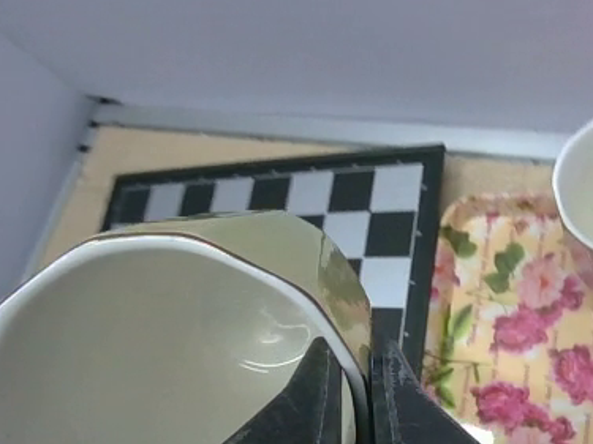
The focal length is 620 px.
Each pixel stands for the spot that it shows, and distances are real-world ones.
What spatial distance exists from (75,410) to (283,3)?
343 mm

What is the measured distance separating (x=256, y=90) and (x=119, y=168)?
0.551 ft

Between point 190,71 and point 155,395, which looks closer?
point 155,395

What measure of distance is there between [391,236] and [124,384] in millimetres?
291

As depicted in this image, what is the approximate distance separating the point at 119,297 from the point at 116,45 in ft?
1.576

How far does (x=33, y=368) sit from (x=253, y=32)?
1.258ft

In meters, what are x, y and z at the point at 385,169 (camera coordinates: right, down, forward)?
(0.065, -0.038, 0.456)

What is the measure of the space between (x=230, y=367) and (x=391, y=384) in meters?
0.098

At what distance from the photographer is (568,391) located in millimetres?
345

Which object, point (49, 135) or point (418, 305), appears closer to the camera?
point (418, 305)

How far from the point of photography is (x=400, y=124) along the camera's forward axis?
1.665 feet

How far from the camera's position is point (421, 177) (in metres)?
0.438

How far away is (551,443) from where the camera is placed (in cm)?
33.8

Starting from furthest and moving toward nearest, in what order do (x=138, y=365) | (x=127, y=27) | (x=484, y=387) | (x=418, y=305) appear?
(x=127, y=27), (x=418, y=305), (x=484, y=387), (x=138, y=365)

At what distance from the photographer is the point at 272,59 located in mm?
506

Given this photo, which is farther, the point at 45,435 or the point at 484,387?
the point at 484,387

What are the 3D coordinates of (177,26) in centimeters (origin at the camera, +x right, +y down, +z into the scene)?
(-9.1, -15.3, 51.4)

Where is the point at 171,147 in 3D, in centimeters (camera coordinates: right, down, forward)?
(-11.6, -6.9, 61.1)

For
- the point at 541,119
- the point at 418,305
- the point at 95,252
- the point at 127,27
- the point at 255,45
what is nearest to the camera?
the point at 95,252

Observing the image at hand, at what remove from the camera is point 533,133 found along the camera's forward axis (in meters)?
0.448

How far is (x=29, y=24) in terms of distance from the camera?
0.615 m

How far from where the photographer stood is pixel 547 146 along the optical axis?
1.433 feet

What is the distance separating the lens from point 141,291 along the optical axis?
160mm
